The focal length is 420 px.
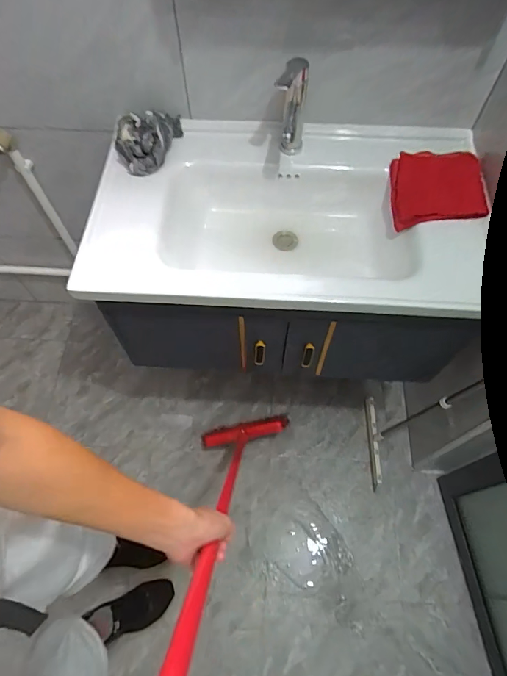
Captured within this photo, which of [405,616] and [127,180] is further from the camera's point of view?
[405,616]

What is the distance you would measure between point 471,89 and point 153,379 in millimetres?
1244

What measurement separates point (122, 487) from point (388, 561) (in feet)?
3.619

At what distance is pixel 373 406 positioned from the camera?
145.7 cm

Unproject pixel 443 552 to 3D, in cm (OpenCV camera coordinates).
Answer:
(58.0, 65.6, 129.0)

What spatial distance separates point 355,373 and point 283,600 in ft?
2.326

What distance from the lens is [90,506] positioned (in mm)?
414

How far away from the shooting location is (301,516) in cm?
134.1

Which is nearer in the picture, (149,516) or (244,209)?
(149,516)

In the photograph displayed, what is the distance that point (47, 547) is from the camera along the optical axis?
0.559m

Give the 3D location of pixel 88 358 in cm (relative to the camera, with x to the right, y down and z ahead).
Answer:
(-61.9, 7.9, 158.6)

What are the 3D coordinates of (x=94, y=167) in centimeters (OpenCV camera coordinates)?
(-40.5, -43.3, 107.5)

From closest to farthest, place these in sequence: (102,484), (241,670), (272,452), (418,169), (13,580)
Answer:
1. (102,484)
2. (13,580)
3. (418,169)
4. (241,670)
5. (272,452)

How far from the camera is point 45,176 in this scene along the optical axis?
1.119 m

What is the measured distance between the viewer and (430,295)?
0.765 meters

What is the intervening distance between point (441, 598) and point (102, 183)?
4.734 feet

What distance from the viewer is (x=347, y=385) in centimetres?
149.7

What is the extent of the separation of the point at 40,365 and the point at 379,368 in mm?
1258

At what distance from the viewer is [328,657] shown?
1168 millimetres

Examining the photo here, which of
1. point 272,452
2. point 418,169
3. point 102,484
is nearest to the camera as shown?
point 102,484

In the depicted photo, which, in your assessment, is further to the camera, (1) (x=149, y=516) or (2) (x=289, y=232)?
(2) (x=289, y=232)

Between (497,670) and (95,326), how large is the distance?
1645 mm

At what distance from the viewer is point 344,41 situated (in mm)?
800
